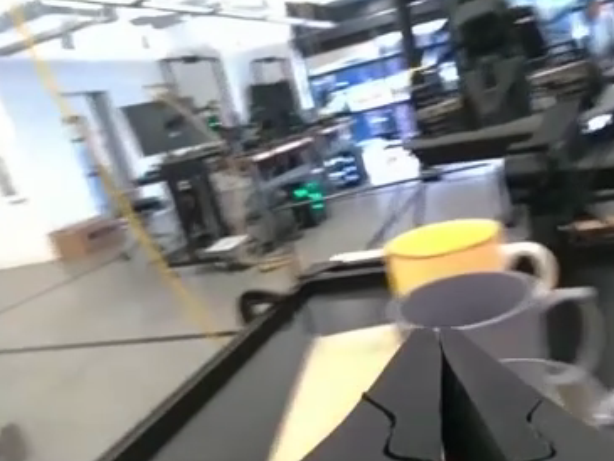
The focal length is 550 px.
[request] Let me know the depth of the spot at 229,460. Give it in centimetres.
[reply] I'd say 46.6 cm.
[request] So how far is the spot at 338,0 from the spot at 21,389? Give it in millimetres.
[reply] Estimated: 4351 mm.
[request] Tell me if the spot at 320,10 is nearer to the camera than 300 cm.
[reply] Nope.
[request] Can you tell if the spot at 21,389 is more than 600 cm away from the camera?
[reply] Nope.
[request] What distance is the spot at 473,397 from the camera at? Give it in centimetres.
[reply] Roughly 7.2 cm.
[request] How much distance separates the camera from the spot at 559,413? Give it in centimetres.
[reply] About 6.5 cm from the camera.
